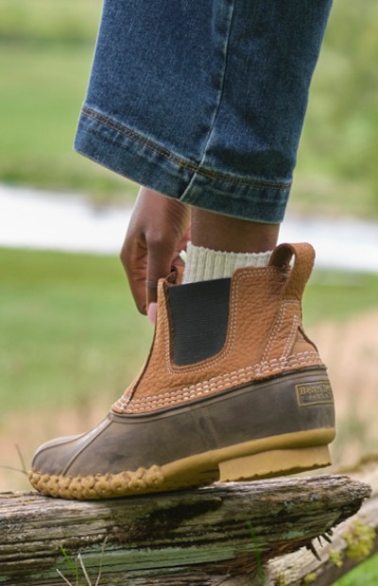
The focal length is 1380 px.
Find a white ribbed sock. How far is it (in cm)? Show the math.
Pixel: (218, 262)
Endpoints: (185, 266), (269, 258)
Size in pixels = sqrt((269 - 185)^2 + (266 - 258)^2) = 84 px
Actual size: about 8.1 cm
Distance = focal length * actual size / size in pixels = 1380 * 8.1 / 84 = 133.1 cm
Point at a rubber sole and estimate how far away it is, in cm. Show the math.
Pixel: (202, 468)
Endpoints: (41, 491), (327, 448)
Size in pixels = sqrt((327 - 41)^2 + (491 - 448)^2) = 289 px
Actual size: about 26.9 cm
Distance = focal length * actual size / size in pixels = 1380 * 26.9 / 289 = 128.4 cm
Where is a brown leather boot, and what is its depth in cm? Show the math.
Pixel: (209, 394)
Endpoints: (61, 496), (314, 256)
Size in pixels = sqrt((314 - 61)^2 + (496 - 256)^2) = 349 px
Actual size: about 32.9 cm
Distance = focal length * actual size / size in pixels = 1380 * 32.9 / 349 = 130.1 cm
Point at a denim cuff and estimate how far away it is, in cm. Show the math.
Pixel: (179, 173)
Endpoints: (77, 133), (283, 214)
Size in pixels = sqrt((283 - 77)^2 + (214 - 133)^2) = 221 px
Actual size: about 19.8 cm
Distance = focal length * actual size / size in pixels = 1380 * 19.8 / 221 = 123.6 cm
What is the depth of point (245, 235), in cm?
130.4
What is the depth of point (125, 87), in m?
1.237
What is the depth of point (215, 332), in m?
1.313
